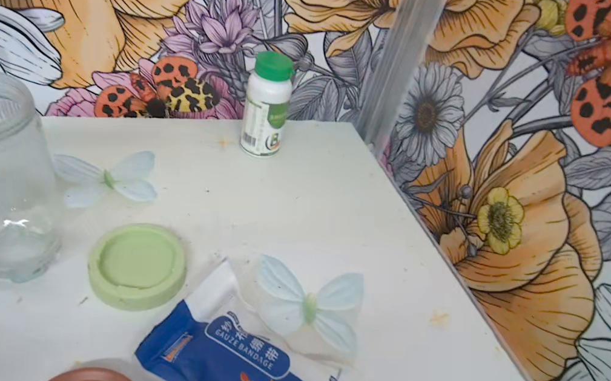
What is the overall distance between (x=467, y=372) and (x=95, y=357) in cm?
29.6

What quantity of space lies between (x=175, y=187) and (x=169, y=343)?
19.0cm

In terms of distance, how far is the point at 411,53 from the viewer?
1.851 ft

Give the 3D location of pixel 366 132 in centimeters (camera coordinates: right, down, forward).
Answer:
(8.8, -7.7, 63.1)

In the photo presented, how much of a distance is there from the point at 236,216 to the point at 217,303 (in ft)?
0.41

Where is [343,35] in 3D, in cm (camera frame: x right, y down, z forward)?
(4.6, -18.4, 55.3)

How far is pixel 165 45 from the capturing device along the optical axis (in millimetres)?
479

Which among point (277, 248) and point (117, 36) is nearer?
point (277, 248)

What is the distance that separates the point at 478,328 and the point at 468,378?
5.4cm

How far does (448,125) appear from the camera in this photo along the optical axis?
0.53m

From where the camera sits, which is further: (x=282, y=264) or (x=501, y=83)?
(x=501, y=83)

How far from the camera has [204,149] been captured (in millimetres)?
485

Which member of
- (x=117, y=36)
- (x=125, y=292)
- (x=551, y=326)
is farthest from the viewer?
(x=117, y=36)

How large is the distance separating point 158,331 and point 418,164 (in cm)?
41.6

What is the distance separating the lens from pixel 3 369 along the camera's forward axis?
0.818ft

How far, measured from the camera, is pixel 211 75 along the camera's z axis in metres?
0.52

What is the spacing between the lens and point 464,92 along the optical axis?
0.50 meters

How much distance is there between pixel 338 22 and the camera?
1.771ft

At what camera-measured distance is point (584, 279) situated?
1.230 feet

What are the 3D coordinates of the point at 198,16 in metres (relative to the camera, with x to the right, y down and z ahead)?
(-0.126, -0.184, 0.474)

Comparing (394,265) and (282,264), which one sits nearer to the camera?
(282,264)

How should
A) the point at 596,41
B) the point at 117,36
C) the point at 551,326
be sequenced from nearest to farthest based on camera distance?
the point at 596,41 → the point at 551,326 → the point at 117,36

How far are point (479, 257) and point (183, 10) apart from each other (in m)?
0.42
